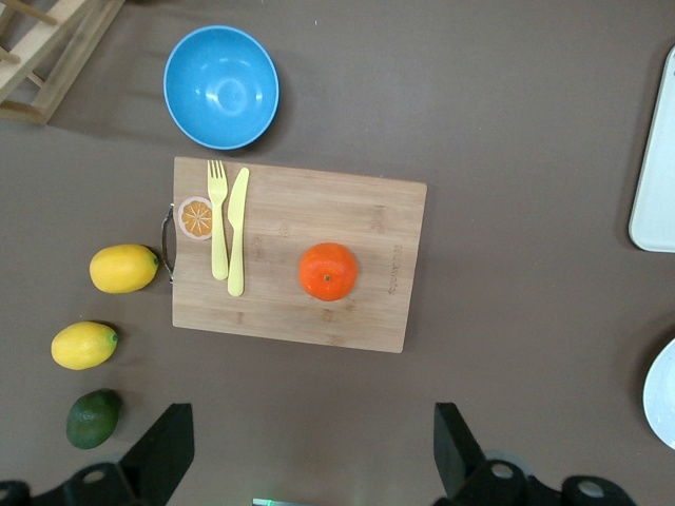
[request] Consider two statements: the orange @ [327, 269] is to the right of the green lime, and the orange @ [327, 269] is to the left of the green lime. Which statement fails, the second claim or the first claim? Answer in JSON.
[reply] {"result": "the second claim"}
[request] In image terms, which way, left or right, should the gripper shift to go from the green lime over to the orange @ [327, 269]? Answer in JSON.
[reply] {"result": "right"}
[request] If the photo were rotated 360 degrees, which side would the white plate @ [659, 384] end up on, right or left? Answer in JSON.
[reply] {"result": "right"}
